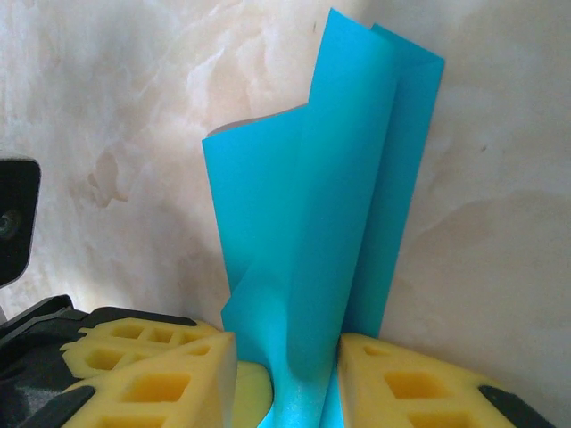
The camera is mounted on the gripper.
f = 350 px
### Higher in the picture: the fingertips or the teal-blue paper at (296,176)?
the teal-blue paper at (296,176)

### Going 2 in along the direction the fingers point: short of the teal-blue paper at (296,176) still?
no

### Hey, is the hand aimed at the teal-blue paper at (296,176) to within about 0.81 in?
no

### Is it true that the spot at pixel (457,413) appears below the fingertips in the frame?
yes

